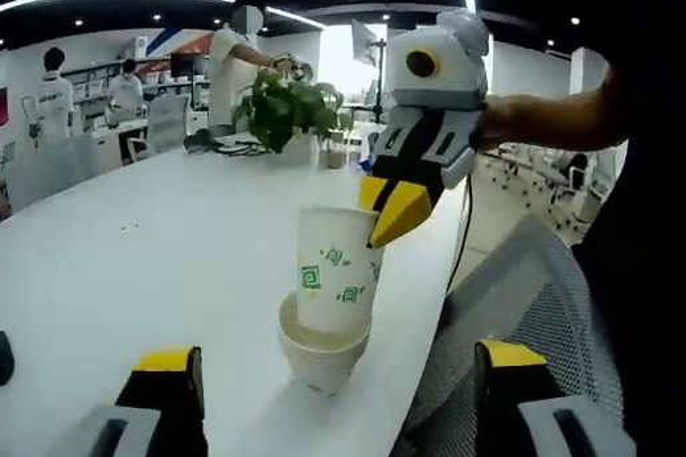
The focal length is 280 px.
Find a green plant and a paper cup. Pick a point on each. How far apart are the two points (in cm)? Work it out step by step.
Green plant: pixel (279, 106), depth ≈ 77.5 cm
Paper cup: pixel (337, 267), depth ≈ 17.7 cm
Difference in the image plane ≈ 39.9 cm
Depth difference = 77.5 - 17.7 = 59.8 cm
Straight-line distance = sqrt(difference in the image plane^2 + depth difference^2) = sqrt(39.9^2 + 59.8^2) = 71.9 cm
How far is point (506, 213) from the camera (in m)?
2.665
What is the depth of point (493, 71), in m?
4.333
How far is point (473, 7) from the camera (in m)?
2.934
